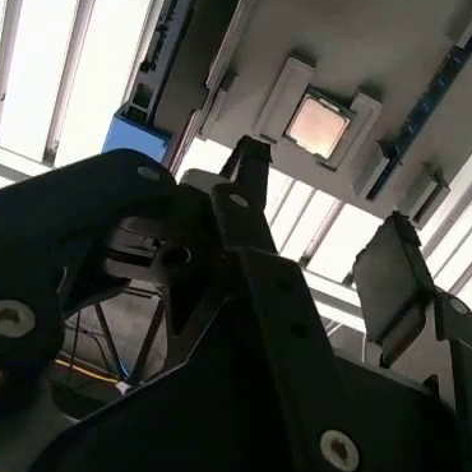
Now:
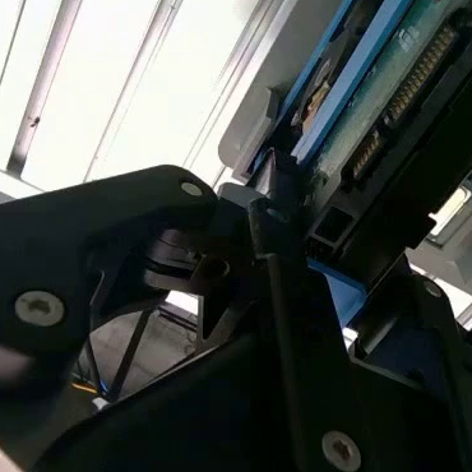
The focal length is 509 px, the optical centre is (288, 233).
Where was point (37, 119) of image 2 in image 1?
[4, 94]
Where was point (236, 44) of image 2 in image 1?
[147, 17]
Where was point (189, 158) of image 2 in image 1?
hidden
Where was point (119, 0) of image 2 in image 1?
out of view
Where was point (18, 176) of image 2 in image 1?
out of view
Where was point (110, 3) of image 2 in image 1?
out of view
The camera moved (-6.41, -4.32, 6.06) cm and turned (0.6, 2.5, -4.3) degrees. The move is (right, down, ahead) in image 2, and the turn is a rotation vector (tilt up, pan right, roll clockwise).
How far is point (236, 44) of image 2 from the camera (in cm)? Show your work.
Same point in image 1: (147, 17)
Lens distortion: small
With the camera's turn undone = (147, 17) rotated by (-0.6, -2.5, 4.3) degrees = (140, 10)
Parallax in x = 140 - 236 = -96 px
Pixels from centre = 140 - 288 = -148 px
Depth = (focal length * move right - pixels from centre * move ahead) / parallax = (509 * (-6.41) - (-148) * 6.06) / (-96) = (-3262.69 - (-896.88)) / (-96) = -2365.81 / (-96) = 24.6 cm
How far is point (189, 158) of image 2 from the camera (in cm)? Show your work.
Same point in image 1: hidden, so can't triangulate
Estimated depth ~ 27.4 cm
